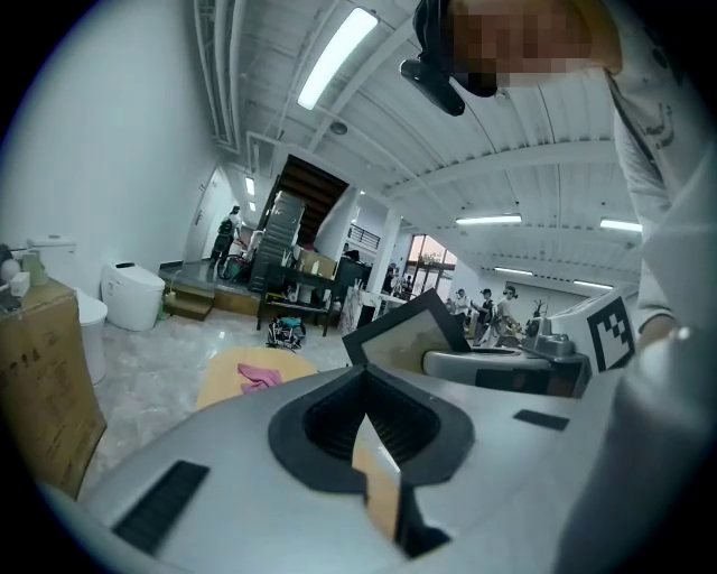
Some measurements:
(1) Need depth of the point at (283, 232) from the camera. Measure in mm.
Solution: 2478 millimeters
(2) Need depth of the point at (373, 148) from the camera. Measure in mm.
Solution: 2055 millimeters
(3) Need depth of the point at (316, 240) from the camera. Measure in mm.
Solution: 4111 millimeters
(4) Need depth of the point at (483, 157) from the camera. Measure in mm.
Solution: 1511 millimeters
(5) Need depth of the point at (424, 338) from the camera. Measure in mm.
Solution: 152 millimeters
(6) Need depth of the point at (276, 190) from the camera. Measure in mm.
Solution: 2923 millimeters
